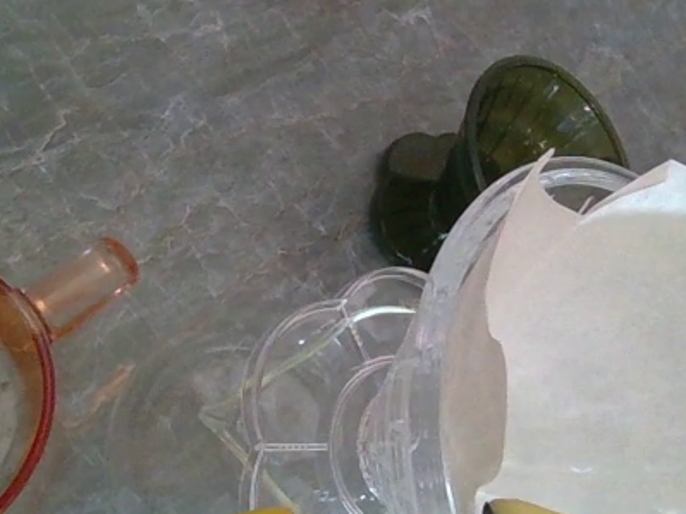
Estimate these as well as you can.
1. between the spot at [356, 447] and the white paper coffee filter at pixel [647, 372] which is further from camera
the spot at [356, 447]
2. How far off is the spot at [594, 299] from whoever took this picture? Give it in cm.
13.5 centimetres
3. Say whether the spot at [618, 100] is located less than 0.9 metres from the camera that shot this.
yes
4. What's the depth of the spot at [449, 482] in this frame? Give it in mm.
95 millimetres
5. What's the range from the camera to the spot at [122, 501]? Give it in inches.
9.6 inches
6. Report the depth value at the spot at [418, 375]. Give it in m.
0.102 metres
